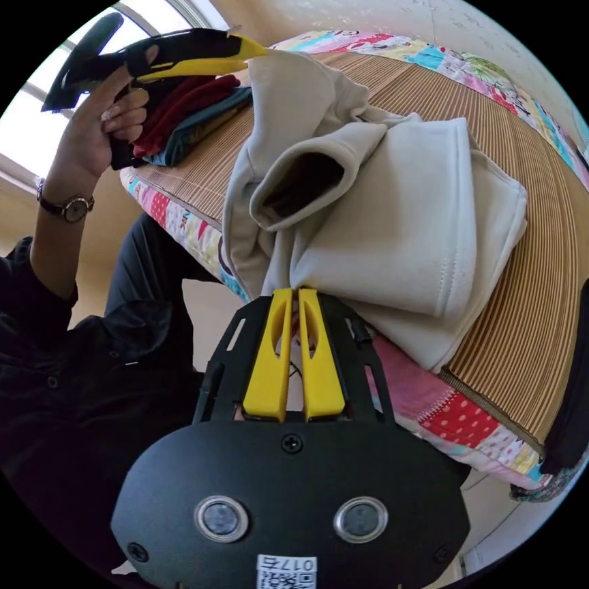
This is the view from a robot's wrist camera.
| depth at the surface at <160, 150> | 31.7 centimetres |
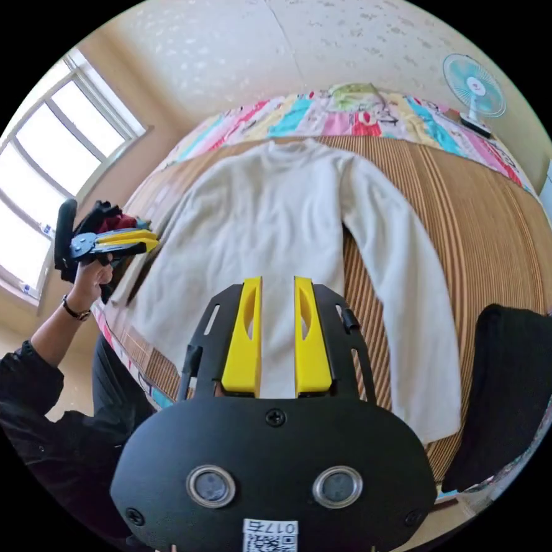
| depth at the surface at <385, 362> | 18.6 centimetres |
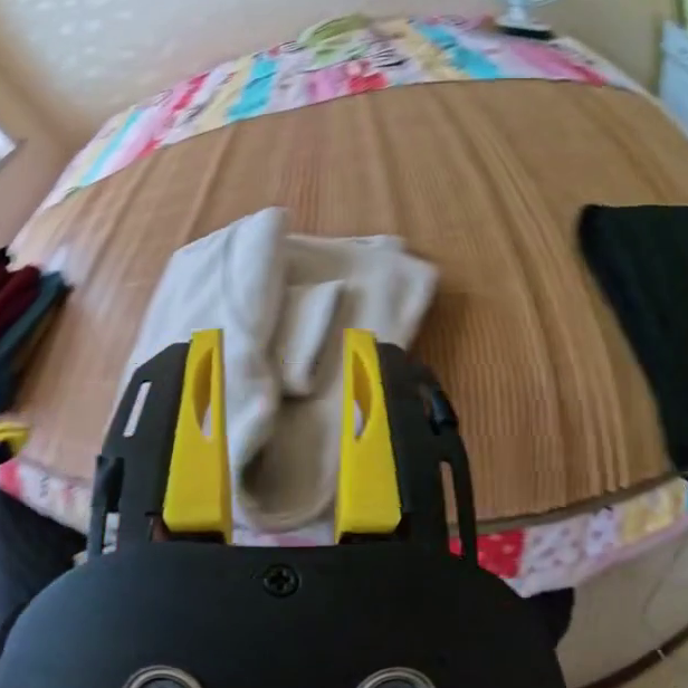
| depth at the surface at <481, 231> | 36.4 centimetres |
